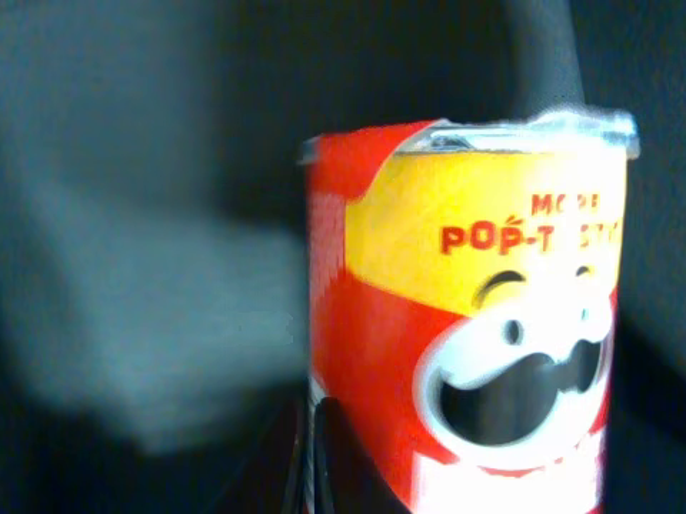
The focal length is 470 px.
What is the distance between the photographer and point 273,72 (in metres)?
0.132

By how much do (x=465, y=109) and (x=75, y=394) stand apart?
151 millimetres

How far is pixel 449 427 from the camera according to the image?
0.079m

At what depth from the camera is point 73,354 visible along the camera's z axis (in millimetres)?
140

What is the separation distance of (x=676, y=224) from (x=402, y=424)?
0.315 ft

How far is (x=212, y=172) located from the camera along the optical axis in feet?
0.443

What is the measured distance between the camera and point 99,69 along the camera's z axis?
12.5cm

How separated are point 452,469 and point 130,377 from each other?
0.108 m

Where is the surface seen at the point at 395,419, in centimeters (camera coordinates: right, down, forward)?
(0.9, 2.8, 8.2)

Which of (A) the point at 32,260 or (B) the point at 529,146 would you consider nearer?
(B) the point at 529,146

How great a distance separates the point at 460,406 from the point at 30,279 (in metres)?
0.129

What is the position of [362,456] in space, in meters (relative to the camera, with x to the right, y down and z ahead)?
(0.003, 0.029, 0.069)

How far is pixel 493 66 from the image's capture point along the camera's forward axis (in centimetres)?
14.0

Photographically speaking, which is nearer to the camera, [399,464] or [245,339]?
[399,464]

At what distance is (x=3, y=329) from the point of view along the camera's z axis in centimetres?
13.5

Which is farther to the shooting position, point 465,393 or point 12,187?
point 12,187

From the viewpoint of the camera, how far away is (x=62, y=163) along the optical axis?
0.422ft

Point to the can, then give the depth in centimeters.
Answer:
(473,356), 7.7 centimeters
